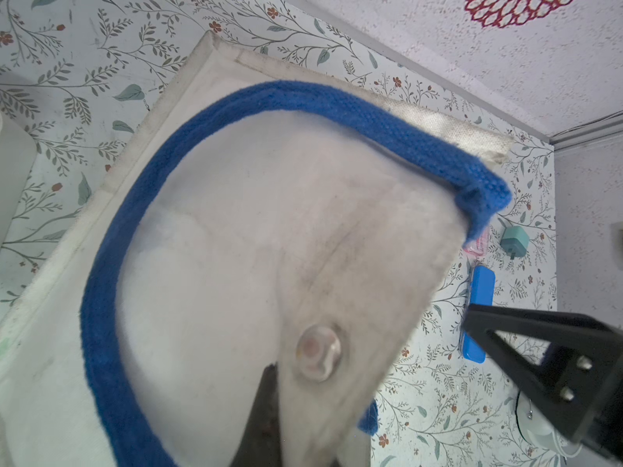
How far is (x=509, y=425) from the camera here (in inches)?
20.81

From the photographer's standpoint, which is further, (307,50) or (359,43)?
(359,43)

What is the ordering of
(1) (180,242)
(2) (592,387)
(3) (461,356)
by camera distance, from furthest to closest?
(3) (461,356), (2) (592,387), (1) (180,242)

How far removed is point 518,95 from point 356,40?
1.339 ft

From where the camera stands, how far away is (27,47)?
0.240 m

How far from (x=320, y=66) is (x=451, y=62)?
30.0cm

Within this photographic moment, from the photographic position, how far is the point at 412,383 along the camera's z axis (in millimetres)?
431

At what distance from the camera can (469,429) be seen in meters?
0.481

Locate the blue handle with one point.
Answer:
(296, 96)

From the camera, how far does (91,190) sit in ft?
0.845

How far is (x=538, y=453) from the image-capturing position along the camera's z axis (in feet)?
1.838

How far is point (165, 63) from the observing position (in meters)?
0.299

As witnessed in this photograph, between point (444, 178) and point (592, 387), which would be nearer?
point (444, 178)

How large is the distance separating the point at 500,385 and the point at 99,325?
65.3 cm

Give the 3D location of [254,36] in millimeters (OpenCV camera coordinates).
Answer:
(-81, -256, 353)

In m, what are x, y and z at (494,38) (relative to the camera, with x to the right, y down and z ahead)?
(0.315, -0.318, 0.482)

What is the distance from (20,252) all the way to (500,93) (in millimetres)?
841

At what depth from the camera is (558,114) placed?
0.662 meters
